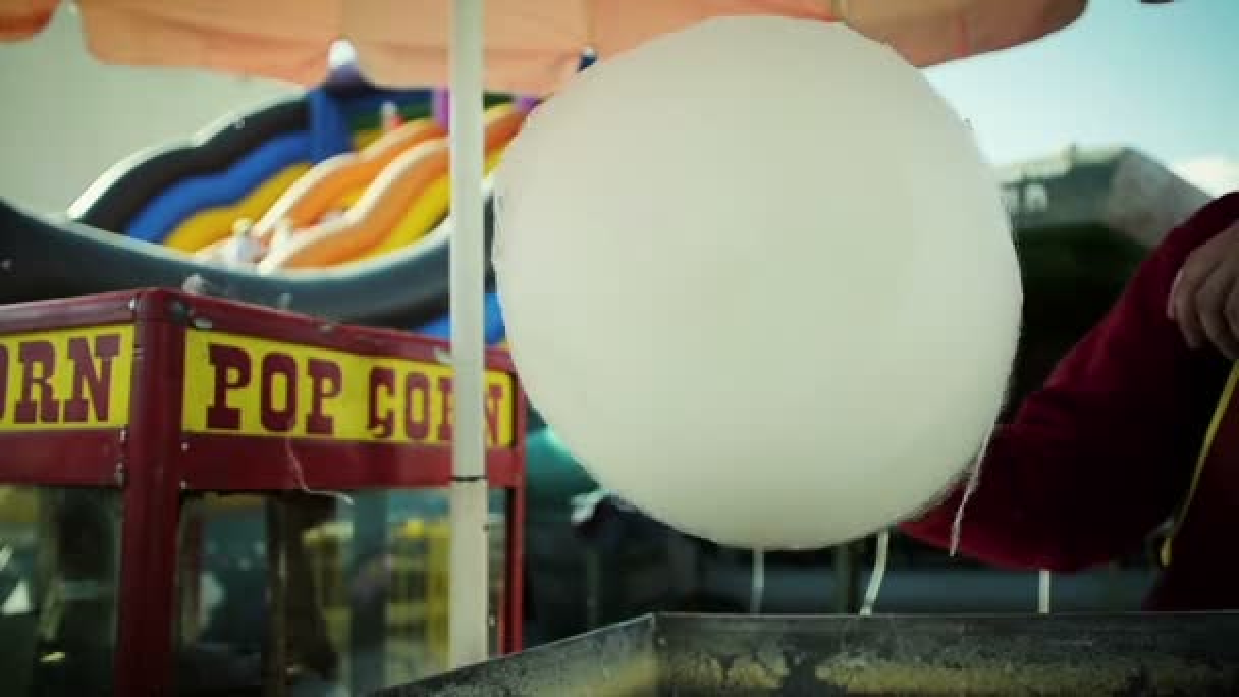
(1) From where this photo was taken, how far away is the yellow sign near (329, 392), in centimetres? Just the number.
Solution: 152.2
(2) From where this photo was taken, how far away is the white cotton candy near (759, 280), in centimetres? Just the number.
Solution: 97.5
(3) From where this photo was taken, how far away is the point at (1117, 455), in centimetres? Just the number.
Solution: 130.0
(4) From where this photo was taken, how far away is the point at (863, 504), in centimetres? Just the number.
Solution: 102.6
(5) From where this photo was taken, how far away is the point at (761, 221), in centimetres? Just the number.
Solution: 97.3
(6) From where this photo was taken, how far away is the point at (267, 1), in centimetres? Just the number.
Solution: 156.5
